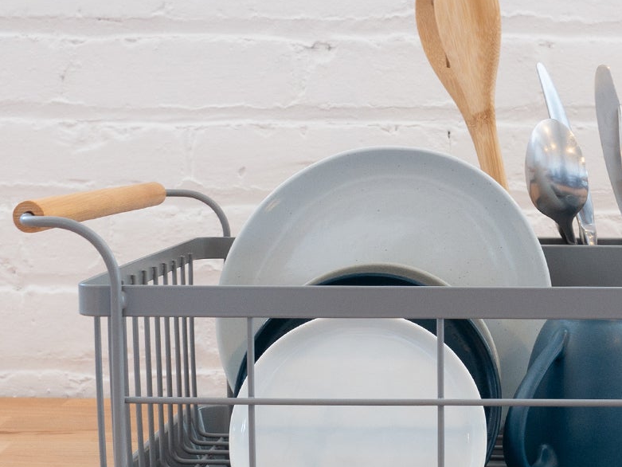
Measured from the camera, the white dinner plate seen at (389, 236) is 37.3 inches away.
